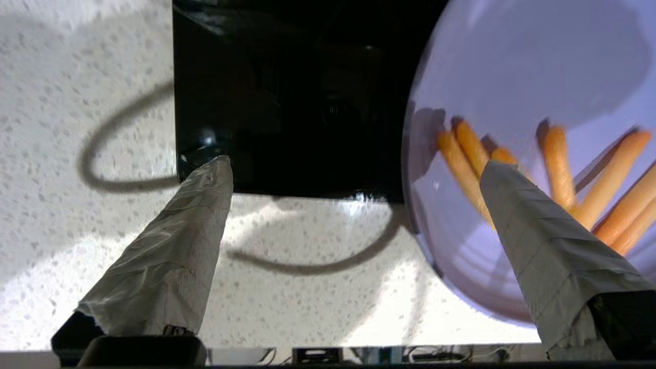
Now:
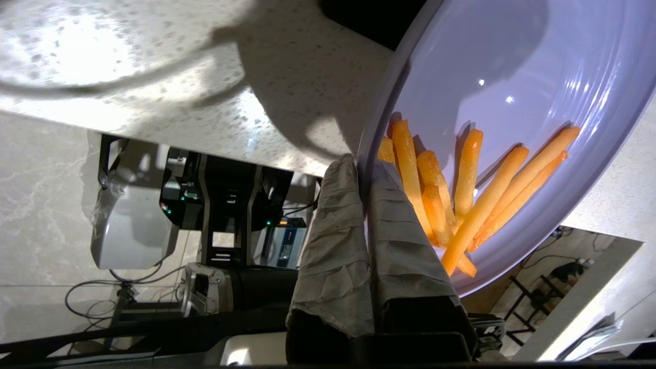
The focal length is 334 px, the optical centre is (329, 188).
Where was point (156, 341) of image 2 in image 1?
out of view
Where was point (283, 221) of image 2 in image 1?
hidden
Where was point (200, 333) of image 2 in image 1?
out of view
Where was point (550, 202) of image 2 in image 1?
out of view
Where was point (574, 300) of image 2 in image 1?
out of view
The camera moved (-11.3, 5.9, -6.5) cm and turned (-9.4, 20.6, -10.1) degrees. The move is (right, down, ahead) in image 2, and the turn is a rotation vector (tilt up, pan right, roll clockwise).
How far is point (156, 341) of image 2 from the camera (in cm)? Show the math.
Match in image 1: out of view, so can't triangulate
Estimated depth: about 33.0 cm
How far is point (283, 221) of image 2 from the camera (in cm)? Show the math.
Match in image 1: hidden, so can't triangulate
Estimated depth: about 96.1 cm
